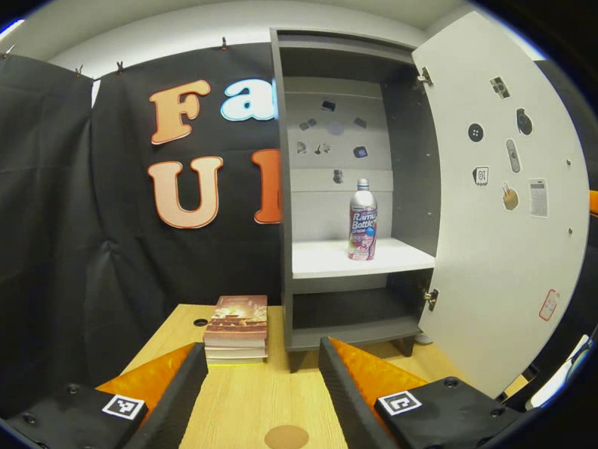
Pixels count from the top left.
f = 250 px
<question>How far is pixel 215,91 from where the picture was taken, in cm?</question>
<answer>83.5 cm.</answer>
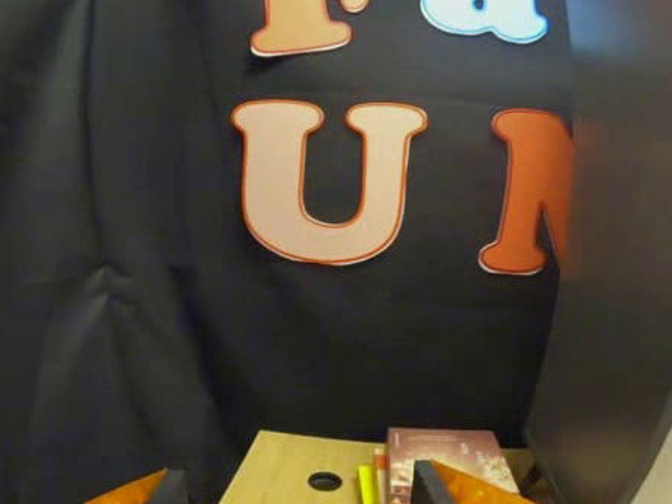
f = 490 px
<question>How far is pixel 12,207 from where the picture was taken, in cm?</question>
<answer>61.8 cm.</answer>
